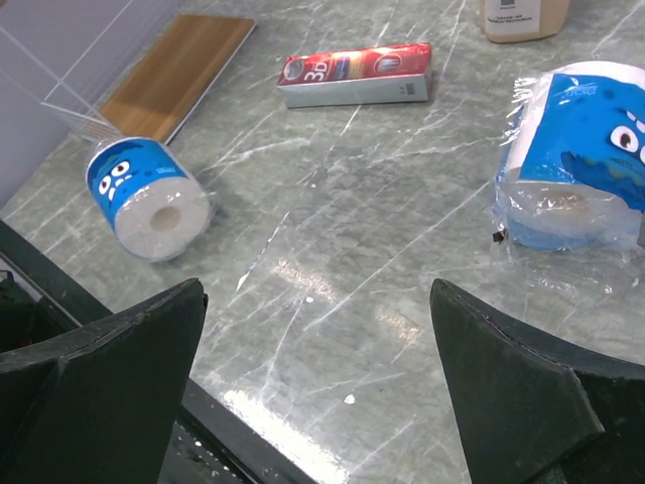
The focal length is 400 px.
Can you measure the flat red box at pixel (354, 74) to the surface at (204, 17)? Report lengths in centimetres. Roughly is fine. Reply in plain English.

Straight line: 39 centimeters.

Can you tell how far the flat red box at pixel (354, 74) is from the camera? Report lengths in centimetres. Roughly is fine. Reply in plain English.

It's roughly 49 centimeters from the lens.

Checking: how far is the surface at (362, 453) from my camera right now? Report lengths in centimetres. Roughly is fine. Reply in plain English.

About 33 centimeters from the camera.

